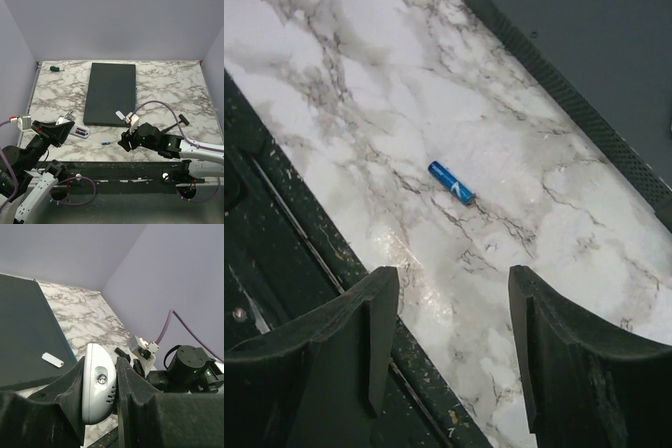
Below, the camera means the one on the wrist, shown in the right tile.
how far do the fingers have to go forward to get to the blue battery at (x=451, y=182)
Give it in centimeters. 12.5
